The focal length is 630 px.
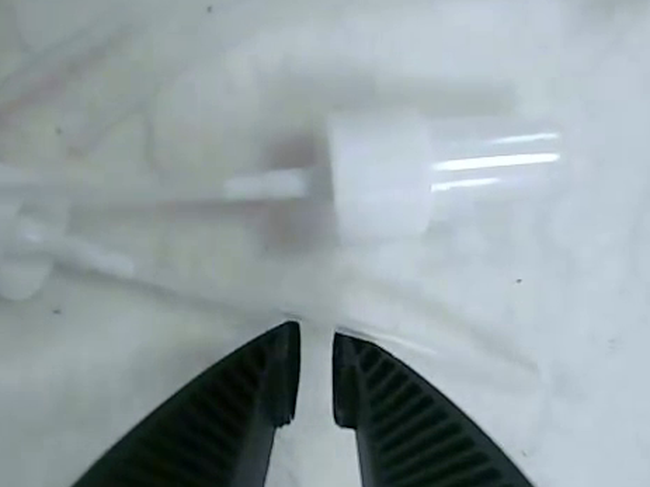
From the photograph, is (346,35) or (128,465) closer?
(128,465)

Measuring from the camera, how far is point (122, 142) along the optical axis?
149 millimetres

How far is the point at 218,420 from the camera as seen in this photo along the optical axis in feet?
0.35

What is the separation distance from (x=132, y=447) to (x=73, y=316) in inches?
2.51

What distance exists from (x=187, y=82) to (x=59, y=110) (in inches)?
1.14

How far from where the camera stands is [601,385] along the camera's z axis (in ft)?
0.55

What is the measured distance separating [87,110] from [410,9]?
0.08 metres

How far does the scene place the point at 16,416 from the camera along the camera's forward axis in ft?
0.52

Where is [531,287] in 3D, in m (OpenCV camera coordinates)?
(0.054, 0.011, 0.163)

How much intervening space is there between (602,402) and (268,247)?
0.10 meters

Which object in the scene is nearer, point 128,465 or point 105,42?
point 128,465

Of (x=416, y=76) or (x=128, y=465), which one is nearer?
(x=128, y=465)

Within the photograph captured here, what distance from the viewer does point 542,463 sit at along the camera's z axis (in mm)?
172

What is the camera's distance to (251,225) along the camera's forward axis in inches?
6.07

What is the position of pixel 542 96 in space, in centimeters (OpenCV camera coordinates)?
(5.3, -3.6, 15.4)

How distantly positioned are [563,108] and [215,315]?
99 millimetres

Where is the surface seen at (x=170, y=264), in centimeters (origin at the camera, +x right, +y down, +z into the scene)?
(-3.7, 0.5, 15.5)

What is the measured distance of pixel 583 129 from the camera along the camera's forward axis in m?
0.16

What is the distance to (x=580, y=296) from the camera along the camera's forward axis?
6.45 inches

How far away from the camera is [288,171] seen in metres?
0.15

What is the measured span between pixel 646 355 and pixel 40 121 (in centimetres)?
16.3
